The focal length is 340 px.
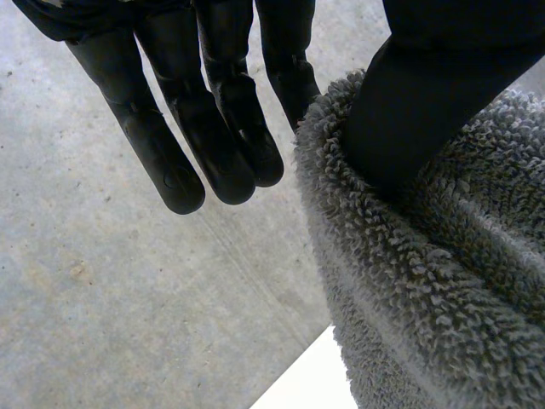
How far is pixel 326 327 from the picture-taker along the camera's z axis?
726 millimetres

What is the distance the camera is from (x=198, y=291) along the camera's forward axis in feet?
2.15

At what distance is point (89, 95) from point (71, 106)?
0.04 metres

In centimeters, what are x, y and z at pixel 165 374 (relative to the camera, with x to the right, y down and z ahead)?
(-19.8, 30.7, 61.0)

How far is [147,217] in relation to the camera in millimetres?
651

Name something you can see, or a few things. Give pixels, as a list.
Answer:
- grey towel (427,290)

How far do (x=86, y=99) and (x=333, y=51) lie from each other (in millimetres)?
589

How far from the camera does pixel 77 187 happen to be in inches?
24.59

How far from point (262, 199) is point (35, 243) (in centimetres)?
43.2

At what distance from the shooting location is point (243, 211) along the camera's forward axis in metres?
0.71

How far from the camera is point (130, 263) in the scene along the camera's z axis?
0.62 m

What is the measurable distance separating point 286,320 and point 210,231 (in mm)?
246

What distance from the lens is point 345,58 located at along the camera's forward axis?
2.813 ft

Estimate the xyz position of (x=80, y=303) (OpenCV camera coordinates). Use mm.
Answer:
(-343, 172, 590)

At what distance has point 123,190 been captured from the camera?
647mm
